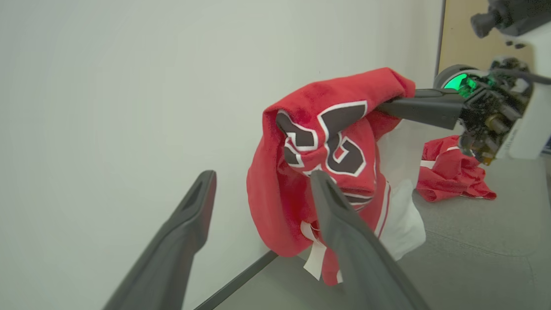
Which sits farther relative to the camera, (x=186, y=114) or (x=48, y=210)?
(x=186, y=114)

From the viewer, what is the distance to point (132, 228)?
492 mm

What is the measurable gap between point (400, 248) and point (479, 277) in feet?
0.74

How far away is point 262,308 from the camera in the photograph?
70.9 centimetres

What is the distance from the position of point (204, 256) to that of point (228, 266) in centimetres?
10.0

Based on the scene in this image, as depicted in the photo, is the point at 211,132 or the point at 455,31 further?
the point at 455,31

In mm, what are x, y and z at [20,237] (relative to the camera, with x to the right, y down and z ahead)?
(-413, 136, 368)

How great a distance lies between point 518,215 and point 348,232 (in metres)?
0.55

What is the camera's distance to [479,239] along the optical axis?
42.3 cm

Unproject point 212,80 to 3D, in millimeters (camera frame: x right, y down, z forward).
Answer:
(-143, -170, 545)

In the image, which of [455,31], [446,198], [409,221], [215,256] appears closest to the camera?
[409,221]

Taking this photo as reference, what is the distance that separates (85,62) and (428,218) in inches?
26.36

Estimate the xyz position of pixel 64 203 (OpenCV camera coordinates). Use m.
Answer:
(-0.364, 0.085, 0.403)

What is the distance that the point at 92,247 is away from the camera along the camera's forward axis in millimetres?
449

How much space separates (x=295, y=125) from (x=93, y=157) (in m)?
0.43

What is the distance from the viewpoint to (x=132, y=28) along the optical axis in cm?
40.8

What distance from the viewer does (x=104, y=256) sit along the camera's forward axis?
18.36 inches

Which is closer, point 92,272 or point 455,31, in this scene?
point 92,272

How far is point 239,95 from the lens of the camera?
60.5cm

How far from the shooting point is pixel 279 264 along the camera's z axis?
0.85 m

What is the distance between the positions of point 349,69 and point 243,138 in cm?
52.3

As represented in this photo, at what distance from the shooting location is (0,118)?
0.32m

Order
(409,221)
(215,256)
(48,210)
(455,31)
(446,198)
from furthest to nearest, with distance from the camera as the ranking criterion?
1. (455,31)
2. (215,256)
3. (446,198)
4. (48,210)
5. (409,221)
